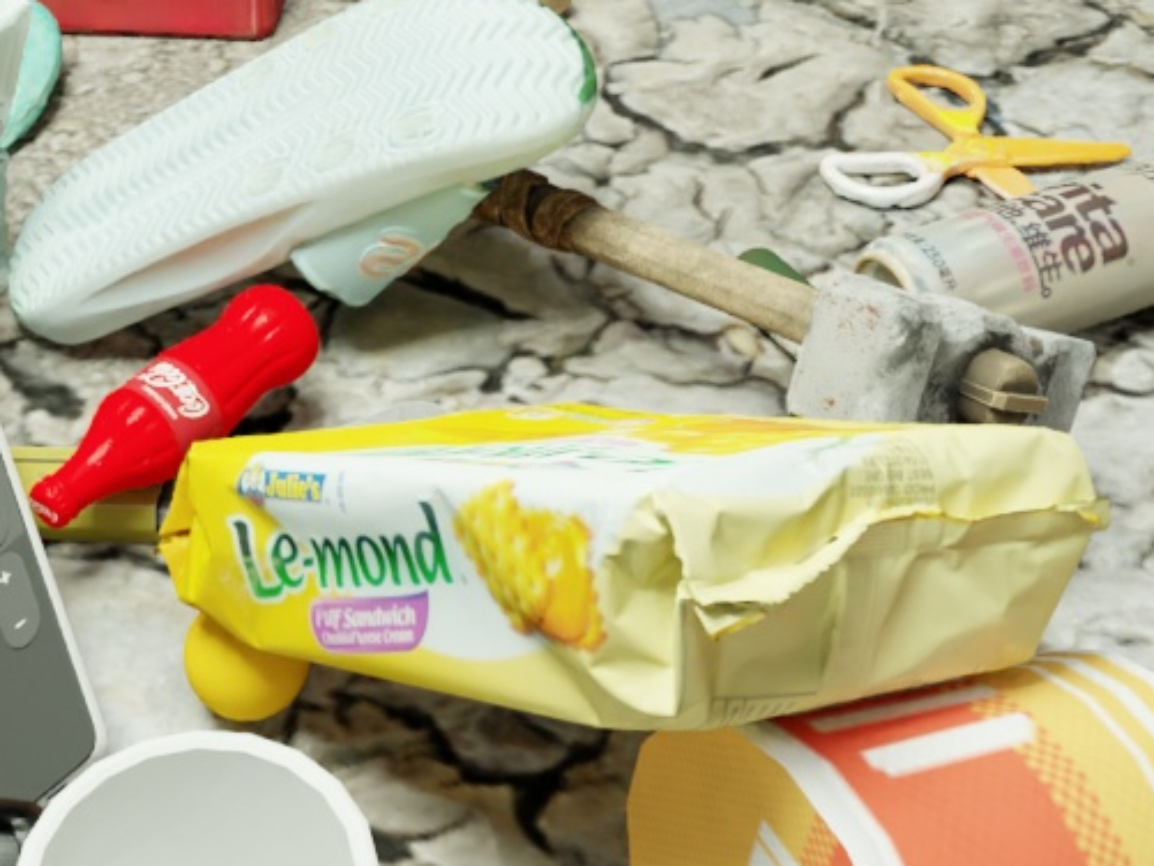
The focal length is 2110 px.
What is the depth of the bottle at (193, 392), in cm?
72.8
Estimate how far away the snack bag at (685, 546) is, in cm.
59.4
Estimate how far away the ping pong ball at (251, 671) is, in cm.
66.5
